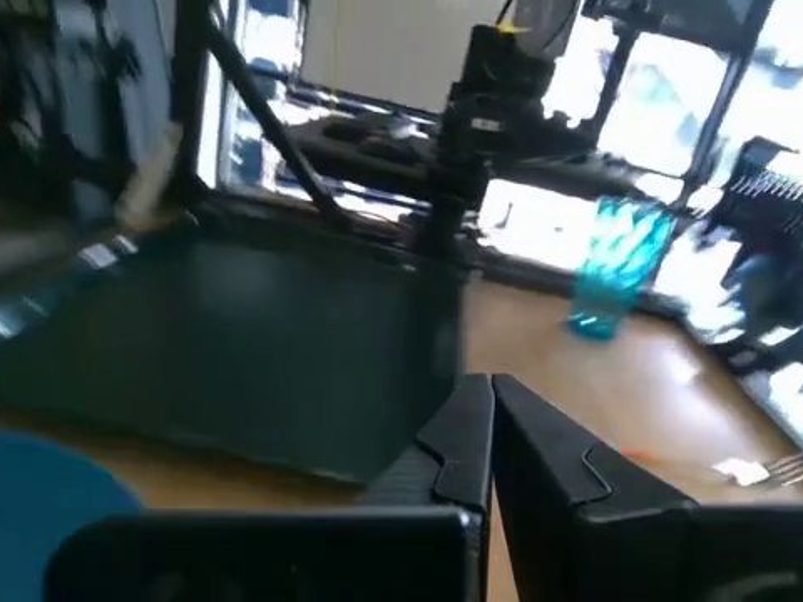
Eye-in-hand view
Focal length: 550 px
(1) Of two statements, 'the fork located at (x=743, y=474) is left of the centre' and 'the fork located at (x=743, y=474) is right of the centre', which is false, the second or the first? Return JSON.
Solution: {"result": "the first"}
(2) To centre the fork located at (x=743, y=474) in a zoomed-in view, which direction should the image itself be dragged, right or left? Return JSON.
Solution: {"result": "left"}
